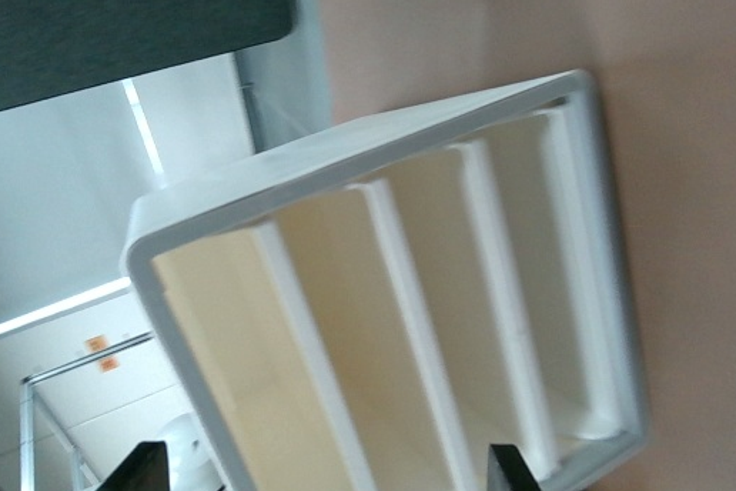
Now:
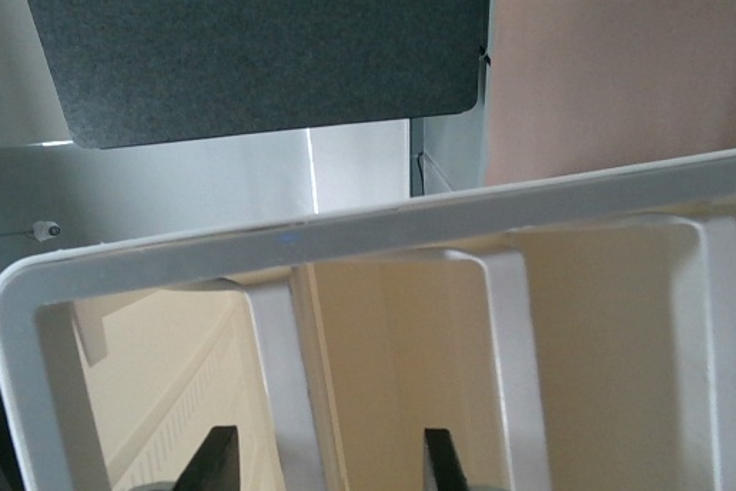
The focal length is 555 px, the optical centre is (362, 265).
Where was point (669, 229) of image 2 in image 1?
[453, 149]
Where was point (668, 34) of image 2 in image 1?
[441, 8]
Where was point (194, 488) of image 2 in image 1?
on the gripper
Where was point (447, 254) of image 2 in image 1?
[347, 186]
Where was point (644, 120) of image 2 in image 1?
[437, 65]
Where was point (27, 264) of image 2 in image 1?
[138, 238]
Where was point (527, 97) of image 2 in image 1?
[353, 47]
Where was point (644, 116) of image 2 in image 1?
[437, 62]
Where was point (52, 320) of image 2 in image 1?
[153, 266]
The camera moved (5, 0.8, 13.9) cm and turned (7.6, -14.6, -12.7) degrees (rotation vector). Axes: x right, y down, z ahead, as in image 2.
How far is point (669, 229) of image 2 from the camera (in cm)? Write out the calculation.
Match in image 1: (453, 149)
Lens distortion: small
Corrected for the turn = (453, 149) rotated by (-7.6, 14.6, 12.7) degrees = (622, 258)
Shift in x = 622 - 669 = -47 px
Pixels from centre = 622 - 362 = 260 px
Depth = (focal length * move right - pixels from centre * move ahead) / shift = (555 * 5 - 260 * 13.9) / (-47) = (2775 - 3614) / (-47) = -839 / (-47) = 17.9 cm
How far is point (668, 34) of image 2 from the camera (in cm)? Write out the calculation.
Match in image 1: (441, 8)
Lens distortion: small
Corrected for the turn = (441, 8) rotated by (-7.6, 14.6, 12.7) degrees = (635, 115)
Shift in y = 115 - 34 = 81 px
Pixels from centre = 115 - 265 = -150 px
Depth = (focal length * move down - pixels from centre * move ahead) / shift = (555 * 0.8 - (-150) * 13.9) / 81 = (444 - (-2085)) / 81 = 2529 / 81 = 31.2 cm
